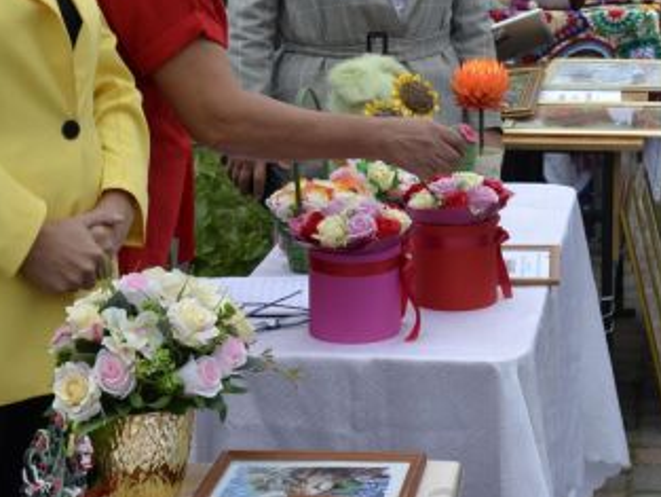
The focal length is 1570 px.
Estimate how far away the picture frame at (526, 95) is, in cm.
541.4
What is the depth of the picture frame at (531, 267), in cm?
363.1
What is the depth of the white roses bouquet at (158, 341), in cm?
242.0
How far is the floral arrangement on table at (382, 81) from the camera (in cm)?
343.6
